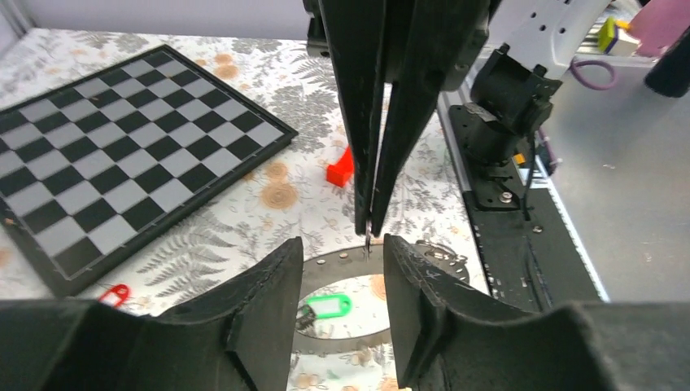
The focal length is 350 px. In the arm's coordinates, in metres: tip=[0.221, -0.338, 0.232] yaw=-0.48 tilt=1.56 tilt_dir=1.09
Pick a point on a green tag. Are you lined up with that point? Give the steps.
Green tag: at (343, 300)
Spot straight below the gripper: (331, 371)
Offset right in the picture ≈ 0.010 m
Offset up in the picture ≈ 0.067 m
Picture right, in the arm's axes = (cos(yaw), sin(yaw)) = (cos(-0.48), sin(-0.48)) = (0.887, -0.462)
Picture up, in the arm's axes = (-sin(yaw), cos(yaw)) = (0.462, 0.887)
Move = offset right × picture right + offset up × picture up = 0.010 × (0.887, -0.462) + 0.067 × (0.462, 0.887) = (0.040, 0.055) m
Goal = tip + move = (0.221, -0.338) + (0.040, 0.055) = (0.261, -0.283) m
Length of the move = √(0.040² + 0.055²) = 0.068 m
Lined up (within 0.02 m)? 0.068 ≥ 0.02, so no
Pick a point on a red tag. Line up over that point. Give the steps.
Red tag: at (115, 295)
Spot straight below the gripper: (331, 371)
Offset right in the picture ≈ -0.218 m
Offset up in the picture ≈ 0.066 m
Picture right, in the arm's axes = (cos(yaw), sin(yaw)) = (cos(-0.48), sin(-0.48)) = (0.887, -0.462)
Picture up, in the arm's axes = (-sin(yaw), cos(yaw)) = (0.462, 0.887)
Move = offset right × picture right + offset up × picture up = -0.218 × (0.887, -0.462) + 0.066 × (0.462, 0.887) = (-0.163, 0.159) m
Goal = tip + move = (0.221, -0.338) + (-0.163, 0.159) = (0.058, -0.179) m
Length of the move = √((-0.163)² + 0.159²) = 0.228 m
Lined up to begin with (within 0.02 m)? 0.228 ≥ 0.02, so no
